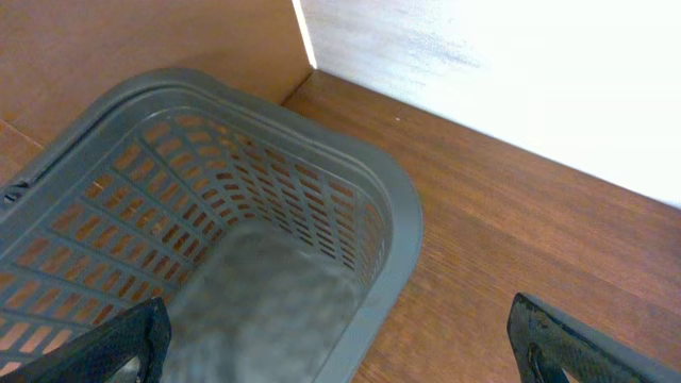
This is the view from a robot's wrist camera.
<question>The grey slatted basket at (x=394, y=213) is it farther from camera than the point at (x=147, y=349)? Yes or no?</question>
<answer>Yes.</answer>
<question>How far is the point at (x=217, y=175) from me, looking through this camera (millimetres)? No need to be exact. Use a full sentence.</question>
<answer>The estimated depth of the point at (x=217, y=175) from the camera is 438 millimetres.</answer>
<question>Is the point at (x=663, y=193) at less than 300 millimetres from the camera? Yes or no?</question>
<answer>No.</answer>
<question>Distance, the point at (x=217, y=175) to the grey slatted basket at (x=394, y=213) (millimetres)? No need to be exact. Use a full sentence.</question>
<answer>In the real scene, the point at (x=217, y=175) and the grey slatted basket at (x=394, y=213) are separated by 297 millimetres, point to point.</answer>
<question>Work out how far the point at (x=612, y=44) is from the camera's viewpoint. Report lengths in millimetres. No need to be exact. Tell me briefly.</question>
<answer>The point at (x=612, y=44) is at a depth of 375 millimetres.</answer>
